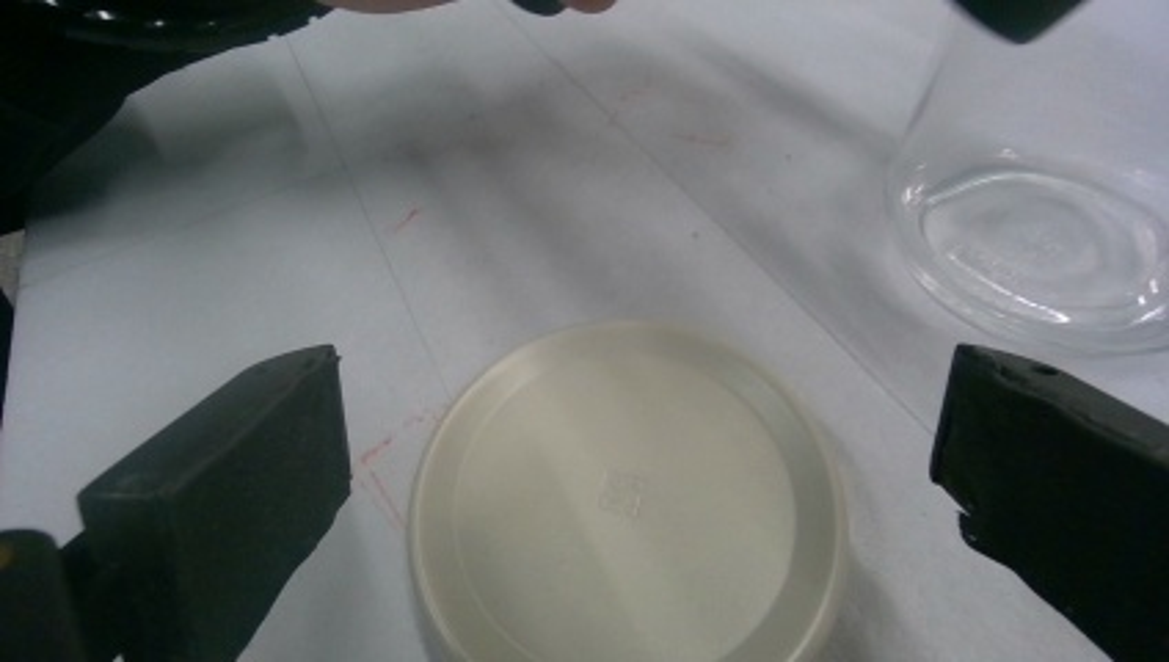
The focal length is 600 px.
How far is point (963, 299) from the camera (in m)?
0.153
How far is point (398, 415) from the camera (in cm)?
14.8
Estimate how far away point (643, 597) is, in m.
0.103
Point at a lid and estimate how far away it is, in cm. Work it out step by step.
Position in the image: (627, 508)
Opposite edges: (414, 492), (839, 492)
Apparent span = 839 − 414 = 425 px
True span ≈ 7.9 cm
Distance = focal length × true span ÷ apparent span = 600 × 7.9 ÷ 425 = 11.2 cm
